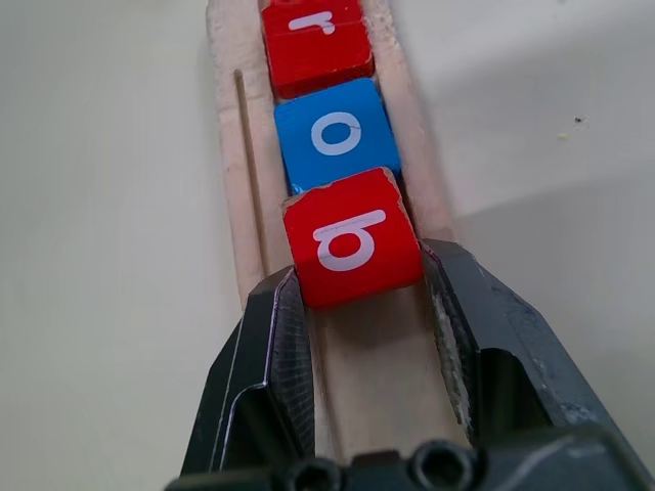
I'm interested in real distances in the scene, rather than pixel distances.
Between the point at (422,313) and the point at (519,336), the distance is 44 mm.
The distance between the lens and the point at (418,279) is 92 mm.
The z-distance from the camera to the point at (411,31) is 129 mm.
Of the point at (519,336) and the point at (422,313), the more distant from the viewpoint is the point at (422,313).
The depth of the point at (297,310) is 89 mm.
